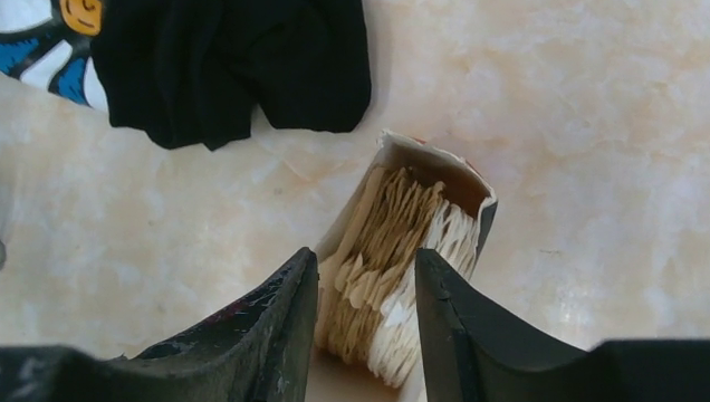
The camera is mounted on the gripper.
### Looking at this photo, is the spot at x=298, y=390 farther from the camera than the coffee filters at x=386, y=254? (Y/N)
N.

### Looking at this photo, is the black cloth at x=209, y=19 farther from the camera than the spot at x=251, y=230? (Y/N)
N.

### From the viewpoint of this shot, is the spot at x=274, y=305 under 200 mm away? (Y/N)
Y.

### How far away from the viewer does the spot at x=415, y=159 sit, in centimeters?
20.9 cm.

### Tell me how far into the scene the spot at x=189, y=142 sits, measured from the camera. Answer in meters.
0.310 m.

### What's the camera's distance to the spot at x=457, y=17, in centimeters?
31.9 cm.

